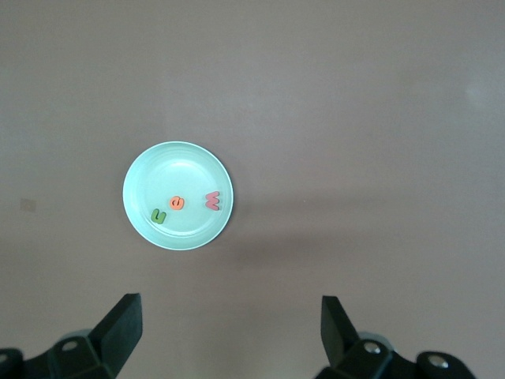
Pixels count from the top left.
> The green plate near (178,170) is the target. How far do I shift sideways and vertically to align? No need to be exact.
0.13 m to the left, 0.05 m up
> From the fingertips, how far forward (along the gripper axis) is the green plate near (178,170)? No need to be exact.
0.41 m
